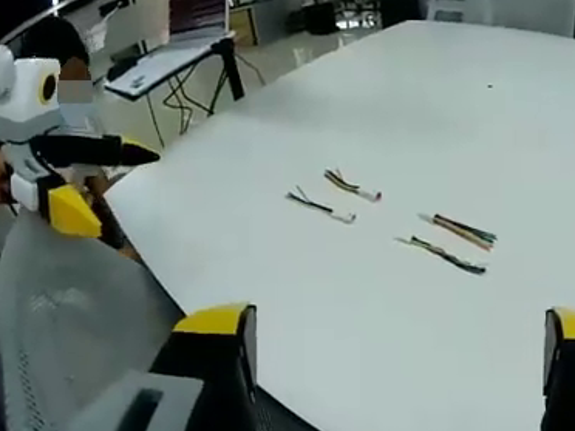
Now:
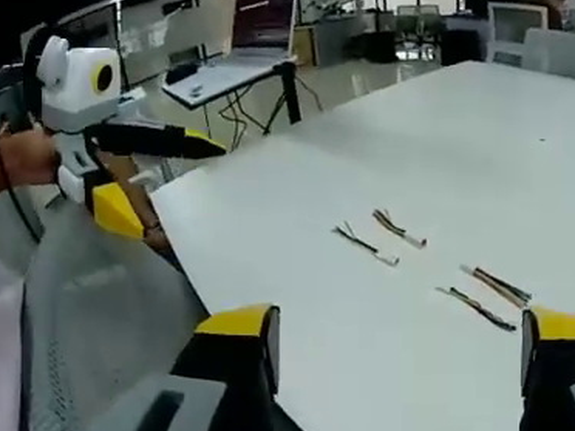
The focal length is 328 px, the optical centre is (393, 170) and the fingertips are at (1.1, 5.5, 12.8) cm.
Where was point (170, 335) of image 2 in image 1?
[139, 329]
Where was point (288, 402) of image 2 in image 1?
[268, 381]
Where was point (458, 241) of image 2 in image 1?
[413, 191]
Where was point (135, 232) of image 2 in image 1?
[93, 230]
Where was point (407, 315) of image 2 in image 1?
[370, 270]
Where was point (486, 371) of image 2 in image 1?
[459, 316]
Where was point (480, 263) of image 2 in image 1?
[440, 211]
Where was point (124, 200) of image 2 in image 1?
[79, 199]
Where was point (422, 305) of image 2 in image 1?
[383, 257]
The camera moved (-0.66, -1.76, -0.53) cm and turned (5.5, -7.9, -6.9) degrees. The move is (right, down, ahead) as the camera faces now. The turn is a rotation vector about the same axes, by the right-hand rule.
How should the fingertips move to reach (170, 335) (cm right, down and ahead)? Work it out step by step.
In image 1: (139, 329)
Lens distortion: too large to triangulate
Estimated depth ≈ 21.3 cm
Right of the camera ≈ -19.8 cm
Down from the camera ≈ 14.8 cm
From the fingertips = (right, down, depth) - fingertips = (-19.8, 14.8, 21.3) - (1.1, 5.5, 12.8) = (-20.9, 9.3, 8.5) cm
If I closed now, would that point be between the fingertips? no
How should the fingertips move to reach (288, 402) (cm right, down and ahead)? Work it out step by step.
In image 1: (268, 381)
Lens distortion: too large to triangulate
Estimated depth ≈ 20.3 cm
Right of the camera ≈ -8.4 cm
Down from the camera ≈ 18.6 cm
From the fingertips = (right, down, depth) - fingertips = (-8.4, 18.6, 20.3) - (1.1, 5.5, 12.8) = (-9.5, 13.1, 7.5) cm
If I closed now, would that point be between the fingertips? no
